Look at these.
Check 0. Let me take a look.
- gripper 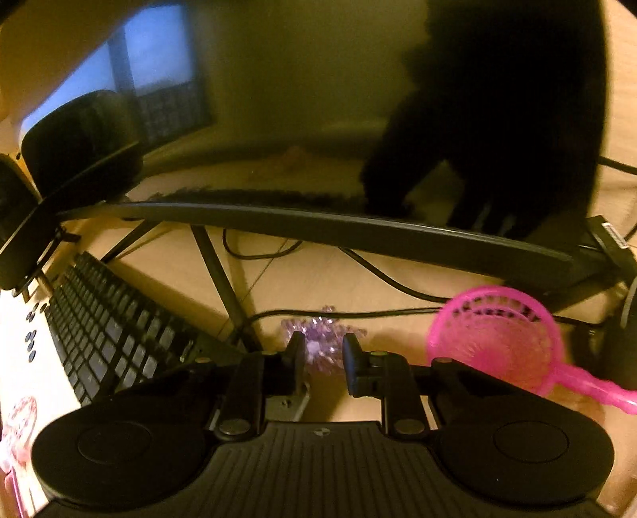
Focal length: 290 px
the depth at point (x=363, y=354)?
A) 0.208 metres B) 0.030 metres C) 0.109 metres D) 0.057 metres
C) 0.109 metres
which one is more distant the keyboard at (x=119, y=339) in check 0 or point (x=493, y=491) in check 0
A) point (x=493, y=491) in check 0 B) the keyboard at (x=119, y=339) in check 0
B) the keyboard at (x=119, y=339) in check 0
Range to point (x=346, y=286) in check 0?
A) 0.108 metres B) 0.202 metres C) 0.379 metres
B) 0.202 metres
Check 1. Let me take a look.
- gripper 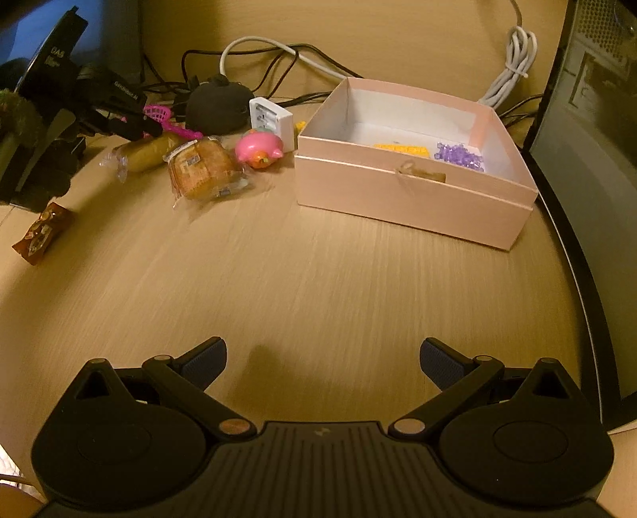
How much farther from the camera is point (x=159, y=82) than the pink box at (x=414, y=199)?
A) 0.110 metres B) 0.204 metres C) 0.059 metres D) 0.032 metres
B) 0.204 metres
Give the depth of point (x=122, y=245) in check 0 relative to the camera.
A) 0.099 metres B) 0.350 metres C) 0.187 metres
B) 0.350 metres
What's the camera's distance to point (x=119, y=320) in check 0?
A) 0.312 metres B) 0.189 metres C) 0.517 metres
B) 0.189 metres
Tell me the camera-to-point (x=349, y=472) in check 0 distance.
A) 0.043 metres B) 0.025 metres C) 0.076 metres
A) 0.043 metres
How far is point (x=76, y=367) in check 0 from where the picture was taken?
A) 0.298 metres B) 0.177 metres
B) 0.177 metres
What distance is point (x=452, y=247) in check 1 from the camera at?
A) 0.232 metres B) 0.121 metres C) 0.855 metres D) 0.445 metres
A) 0.232 metres
